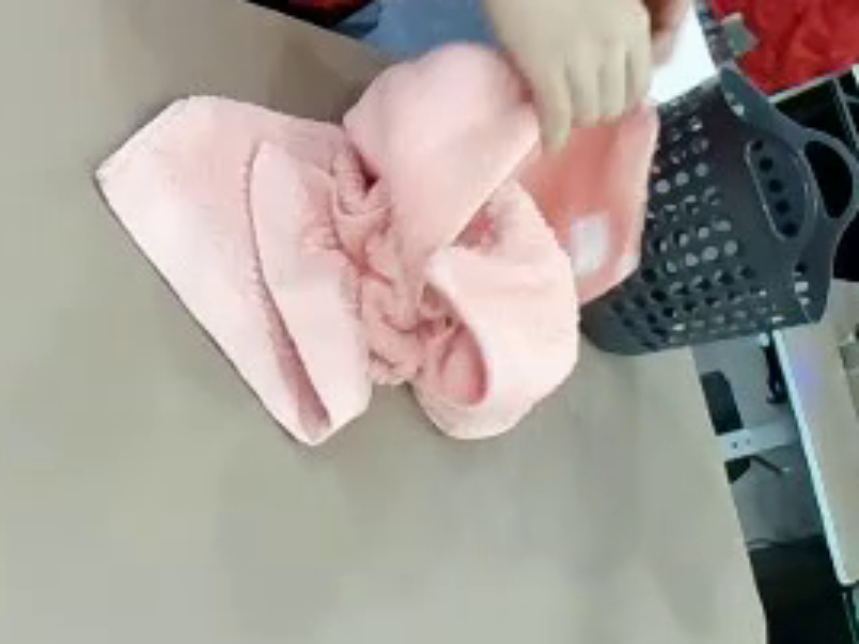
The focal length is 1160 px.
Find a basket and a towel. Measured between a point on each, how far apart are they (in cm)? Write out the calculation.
Basket: pixel (742, 232), depth ≈ 90.6 cm
Towel: pixel (415, 248), depth ≈ 72.4 cm
Difference in the image plane ≈ 25.7 cm
Depth difference = 90.6 − 72.4 = 18.2 cm
Total distance = √(difference in the image plane² + depth difference²) = √(25.7² + 18.2²) = 31.5 cm
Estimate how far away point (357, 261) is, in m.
0.753
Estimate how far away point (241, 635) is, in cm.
58.6
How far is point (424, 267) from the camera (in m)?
0.724
